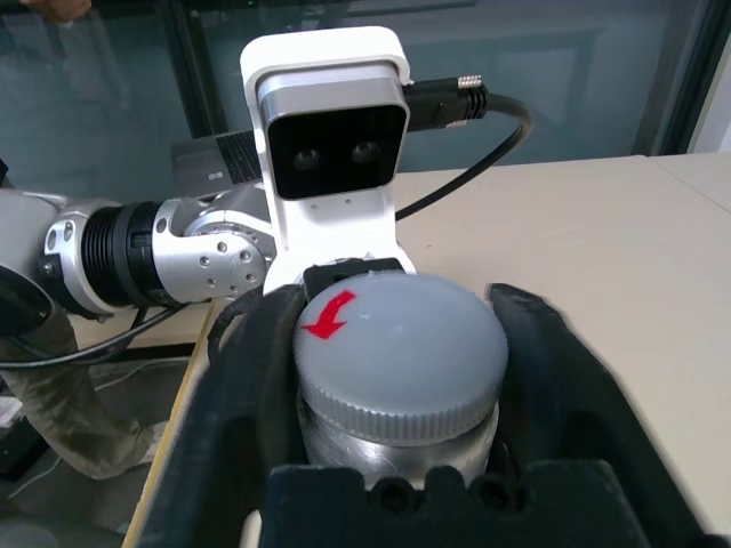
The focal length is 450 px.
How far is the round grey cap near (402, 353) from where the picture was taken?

0.096 m

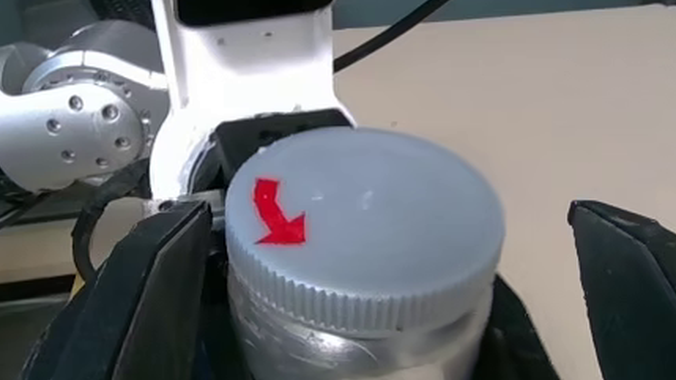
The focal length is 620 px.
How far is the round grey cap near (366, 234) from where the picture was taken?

0.110 m

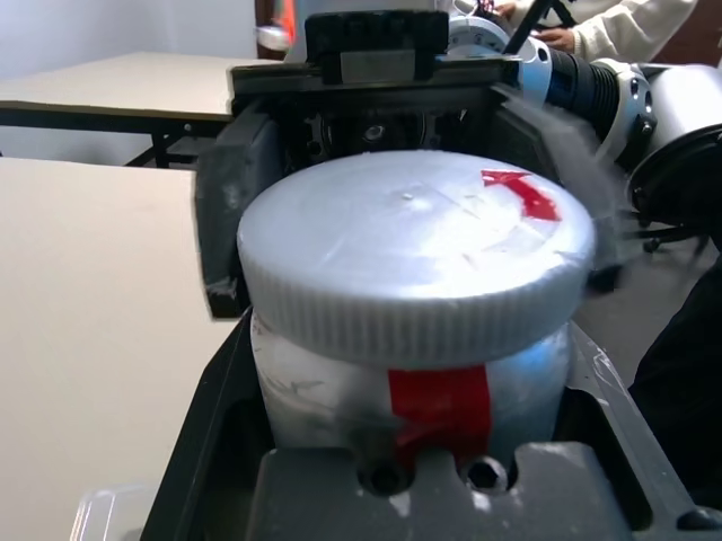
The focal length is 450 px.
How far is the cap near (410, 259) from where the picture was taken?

0.067 m

